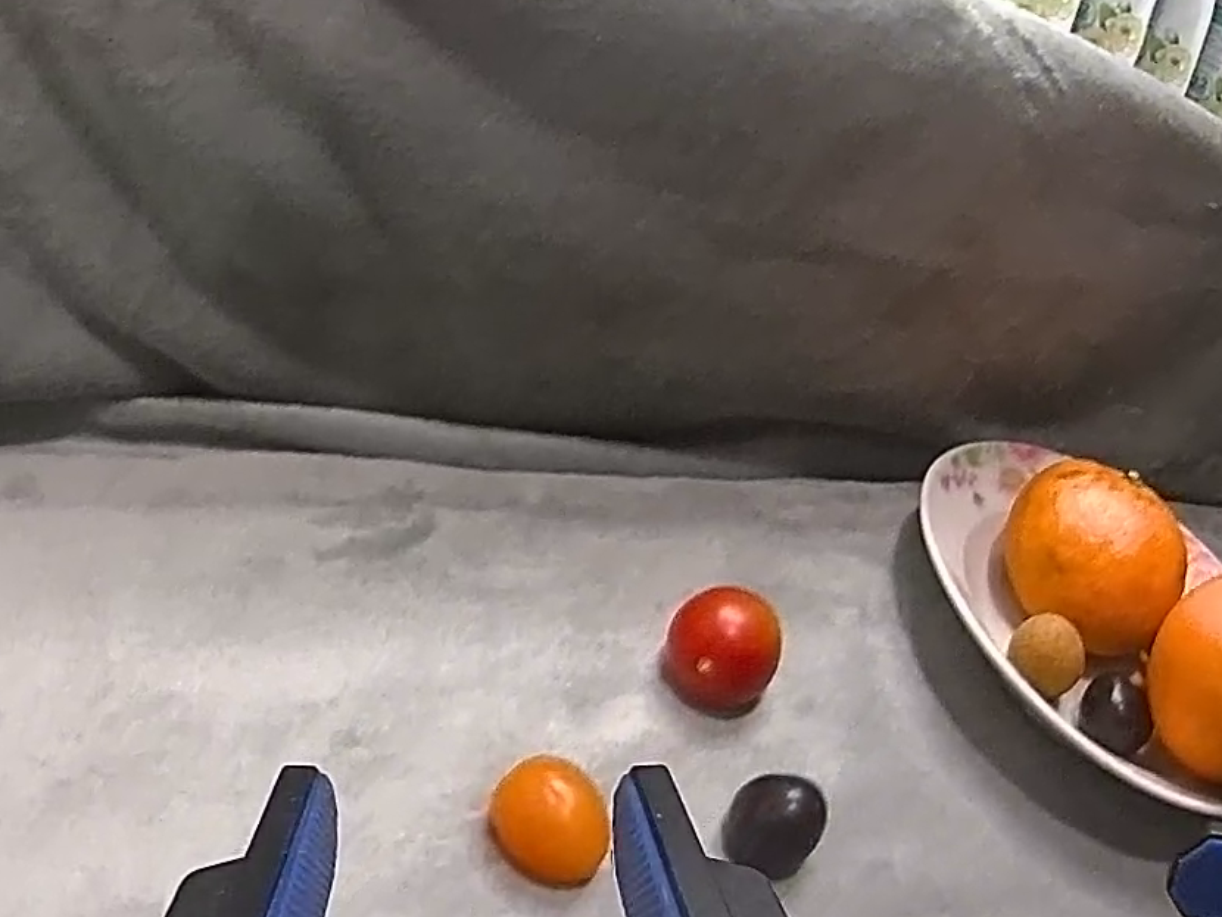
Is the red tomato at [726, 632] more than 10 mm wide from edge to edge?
Yes.
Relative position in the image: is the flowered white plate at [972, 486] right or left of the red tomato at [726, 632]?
Right.
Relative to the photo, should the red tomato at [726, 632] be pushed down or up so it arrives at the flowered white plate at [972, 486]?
Up.
